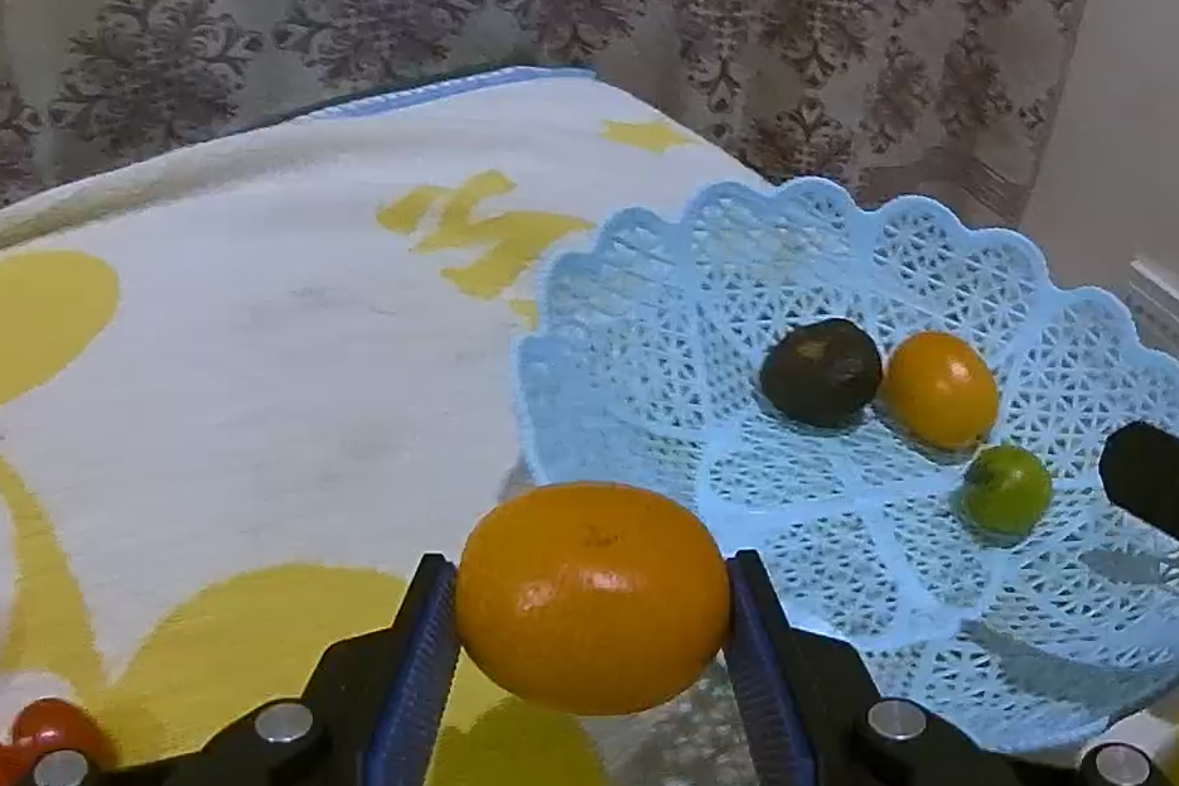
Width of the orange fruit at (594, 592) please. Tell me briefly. Close to 4.0 cm.
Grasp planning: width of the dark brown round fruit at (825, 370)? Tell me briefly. I'd estimate 3.9 cm.
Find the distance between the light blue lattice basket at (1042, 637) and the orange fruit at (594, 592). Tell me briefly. Around 15.7 cm, point to point.
